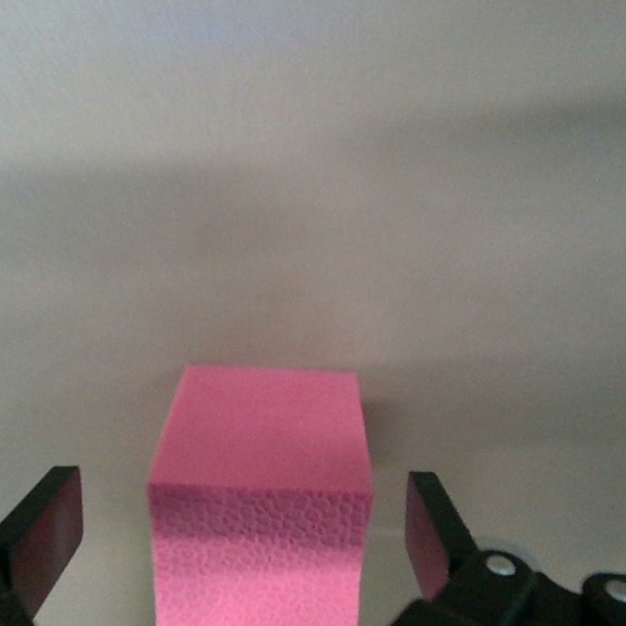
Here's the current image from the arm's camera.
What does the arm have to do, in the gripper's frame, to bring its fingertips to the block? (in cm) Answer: right 0.6 centimeters, then up 1.8 centimeters, then back 3.1 centimeters
